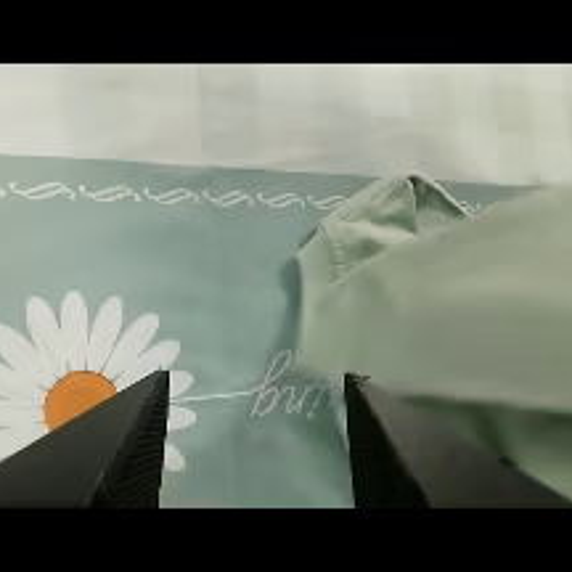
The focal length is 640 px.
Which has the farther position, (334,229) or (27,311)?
(334,229)

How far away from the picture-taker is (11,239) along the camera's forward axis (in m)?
0.316

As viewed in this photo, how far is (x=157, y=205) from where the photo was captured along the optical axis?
355 mm

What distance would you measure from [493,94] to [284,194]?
0.208 metres

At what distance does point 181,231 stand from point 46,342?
0.314 ft

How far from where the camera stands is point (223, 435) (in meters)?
0.354

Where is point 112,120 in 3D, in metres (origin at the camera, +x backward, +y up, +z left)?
(-0.350, 0.091, 0.096)

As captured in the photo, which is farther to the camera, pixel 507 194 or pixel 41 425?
pixel 507 194

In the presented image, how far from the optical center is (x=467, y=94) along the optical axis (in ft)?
1.576

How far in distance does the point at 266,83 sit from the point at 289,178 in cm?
6.2

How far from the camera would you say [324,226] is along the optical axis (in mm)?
405

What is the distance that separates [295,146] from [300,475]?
20.1 centimetres

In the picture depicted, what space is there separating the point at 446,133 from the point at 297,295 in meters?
0.176

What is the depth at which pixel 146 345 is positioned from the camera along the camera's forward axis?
0.341 meters

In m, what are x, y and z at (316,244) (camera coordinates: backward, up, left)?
(-0.401, 0.026, -0.019)

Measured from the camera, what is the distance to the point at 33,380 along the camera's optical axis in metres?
0.312

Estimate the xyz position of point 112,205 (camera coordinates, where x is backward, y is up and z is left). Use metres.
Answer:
(-0.343, 0.044, 0.094)

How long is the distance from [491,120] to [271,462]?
30.6 centimetres

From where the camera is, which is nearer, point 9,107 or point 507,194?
point 9,107

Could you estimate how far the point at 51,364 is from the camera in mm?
317

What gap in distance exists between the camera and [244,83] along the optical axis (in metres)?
0.392
